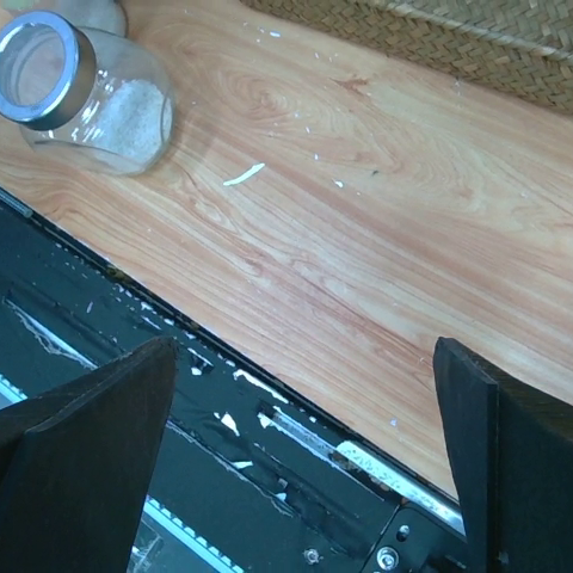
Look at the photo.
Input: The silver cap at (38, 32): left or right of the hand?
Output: Left
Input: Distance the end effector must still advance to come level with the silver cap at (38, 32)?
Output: Approx. 9 inches
